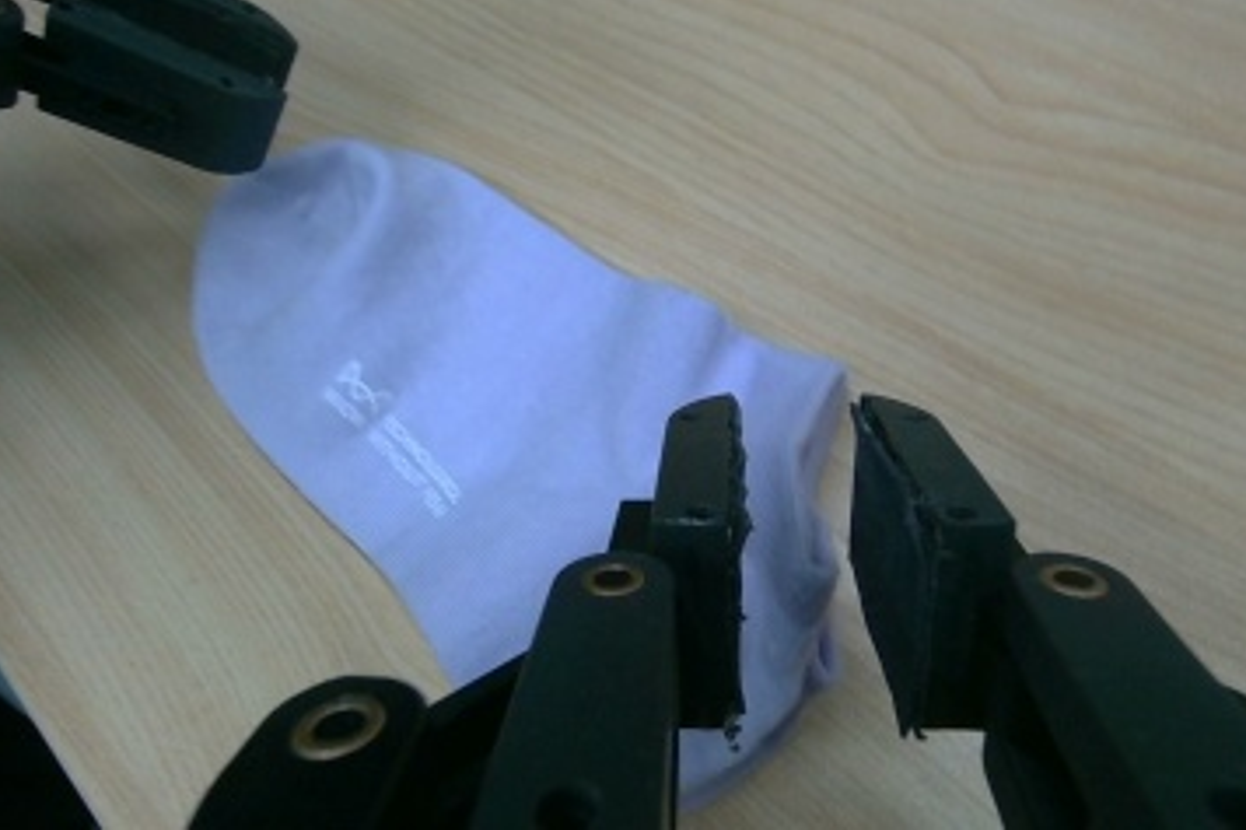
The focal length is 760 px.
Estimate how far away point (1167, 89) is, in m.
0.193
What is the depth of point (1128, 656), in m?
0.060
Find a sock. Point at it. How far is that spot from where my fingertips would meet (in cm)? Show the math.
Where the fingertips would meet: pixel (790, 453), depth ≈ 11.2 cm
Sock: pixel (442, 411), depth ≈ 17.0 cm
Forward = object depth − fingertip depth = 17.0 − 11.2 = 5.8 cm
Right of the fingertips ≈ -7.3 cm
Down from the fingertips ≈ -0.6 cm
Total distance = √(forward² + right² + down²) = √(5.8² + (-7.3)² + (-0.6)²) = 9.3 cm
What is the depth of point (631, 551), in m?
0.078
